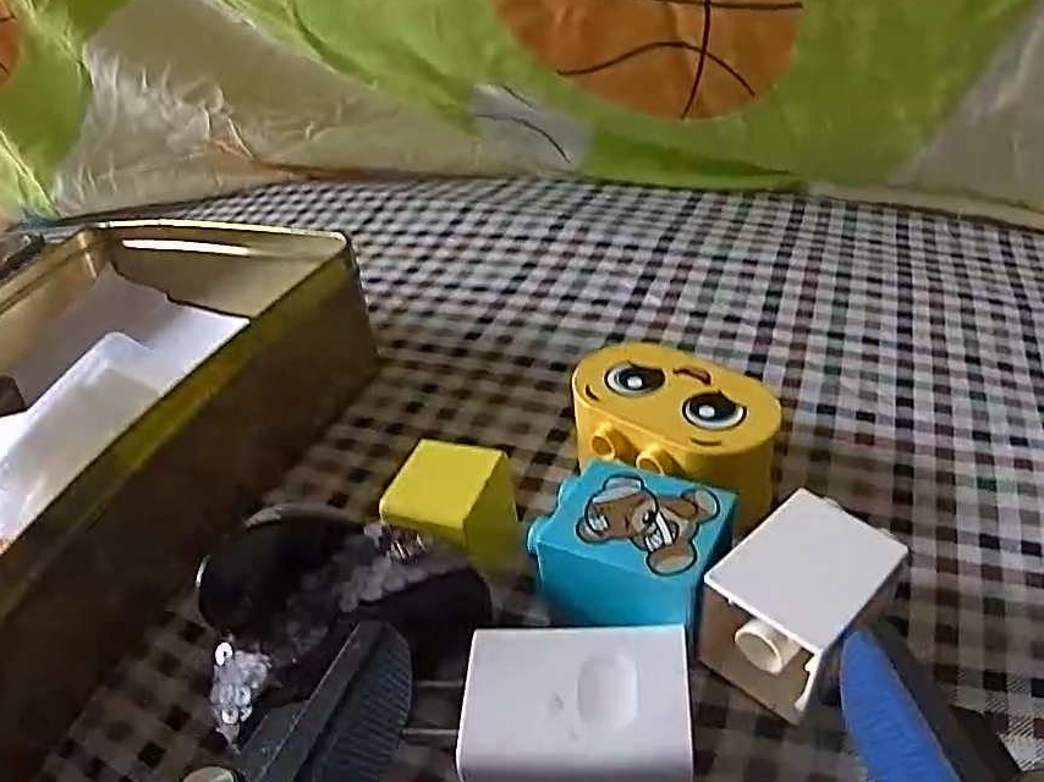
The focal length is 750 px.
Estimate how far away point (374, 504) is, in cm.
22.0
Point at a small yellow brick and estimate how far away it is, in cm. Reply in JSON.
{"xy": [454, 491], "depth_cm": 18.2}
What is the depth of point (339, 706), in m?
0.086
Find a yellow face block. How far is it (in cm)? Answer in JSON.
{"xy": [658, 408], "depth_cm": 20.2}
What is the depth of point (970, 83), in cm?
30.4
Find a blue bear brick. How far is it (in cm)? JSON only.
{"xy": [624, 552], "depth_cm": 16.3}
